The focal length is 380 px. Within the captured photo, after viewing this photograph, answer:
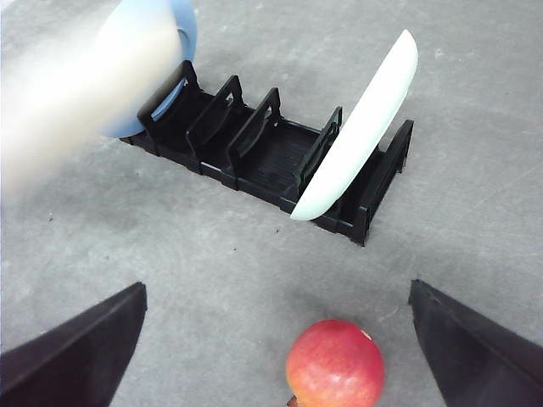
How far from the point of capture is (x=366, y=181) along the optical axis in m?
0.426

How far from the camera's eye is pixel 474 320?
3.75 inches

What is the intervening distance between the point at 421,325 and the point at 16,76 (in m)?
0.793

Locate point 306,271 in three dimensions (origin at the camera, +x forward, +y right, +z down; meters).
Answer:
(0.412, 0.030, 0.075)

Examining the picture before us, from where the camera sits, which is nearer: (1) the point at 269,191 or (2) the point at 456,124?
(1) the point at 269,191

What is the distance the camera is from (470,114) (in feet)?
1.581

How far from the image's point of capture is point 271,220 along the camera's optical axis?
1.479ft

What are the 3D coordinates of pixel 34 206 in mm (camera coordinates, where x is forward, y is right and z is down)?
(515, -327, 5)

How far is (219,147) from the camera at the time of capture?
1.666 ft

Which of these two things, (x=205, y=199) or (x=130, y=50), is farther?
(x=205, y=199)

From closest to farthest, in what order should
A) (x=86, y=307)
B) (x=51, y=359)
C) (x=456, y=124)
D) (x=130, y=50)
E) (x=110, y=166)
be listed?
(x=51, y=359), (x=130, y=50), (x=86, y=307), (x=456, y=124), (x=110, y=166)

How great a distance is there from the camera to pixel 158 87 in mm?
483

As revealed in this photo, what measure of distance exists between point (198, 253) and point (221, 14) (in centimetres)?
45.0

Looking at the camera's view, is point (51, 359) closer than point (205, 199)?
Yes

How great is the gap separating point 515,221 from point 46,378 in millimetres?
441

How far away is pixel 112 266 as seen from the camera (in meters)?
0.450

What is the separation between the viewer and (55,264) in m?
0.463

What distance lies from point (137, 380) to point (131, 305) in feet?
1.071

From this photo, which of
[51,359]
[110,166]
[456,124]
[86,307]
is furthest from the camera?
[110,166]

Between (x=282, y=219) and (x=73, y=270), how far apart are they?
254mm

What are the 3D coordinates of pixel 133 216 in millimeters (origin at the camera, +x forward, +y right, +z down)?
(482, -182, 18)

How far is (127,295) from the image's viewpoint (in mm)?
112

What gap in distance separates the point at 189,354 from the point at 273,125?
289mm
